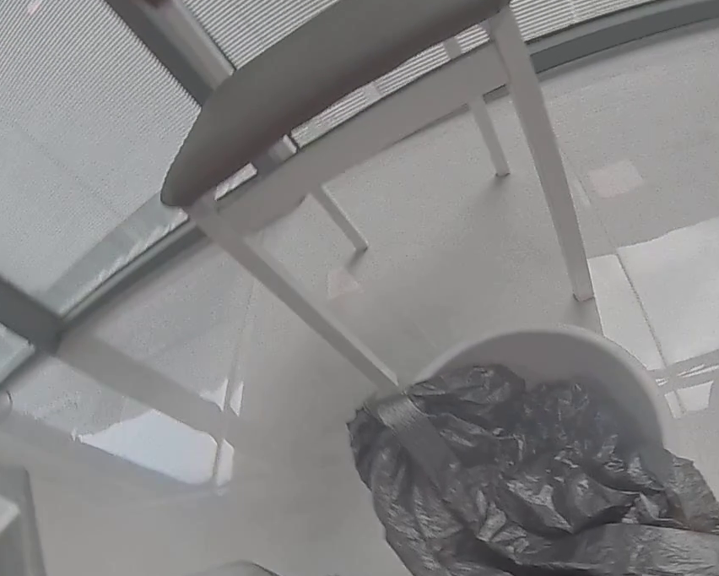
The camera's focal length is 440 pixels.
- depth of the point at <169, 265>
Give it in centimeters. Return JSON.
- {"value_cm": 155.8}
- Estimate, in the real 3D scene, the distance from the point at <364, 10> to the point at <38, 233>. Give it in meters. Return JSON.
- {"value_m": 1.583}
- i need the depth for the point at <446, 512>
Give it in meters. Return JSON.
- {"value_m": 0.299}
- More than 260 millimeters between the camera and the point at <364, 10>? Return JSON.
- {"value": true}
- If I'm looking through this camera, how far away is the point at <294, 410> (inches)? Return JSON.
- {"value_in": 30.7}
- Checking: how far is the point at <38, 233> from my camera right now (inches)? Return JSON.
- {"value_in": 58.3}
